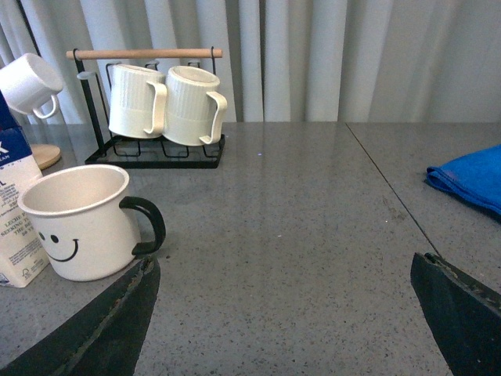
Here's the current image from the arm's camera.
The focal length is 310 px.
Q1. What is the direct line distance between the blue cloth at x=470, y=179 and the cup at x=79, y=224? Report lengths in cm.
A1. approximately 47.9 cm

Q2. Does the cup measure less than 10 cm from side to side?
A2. yes

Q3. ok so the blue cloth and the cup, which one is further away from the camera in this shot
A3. the blue cloth

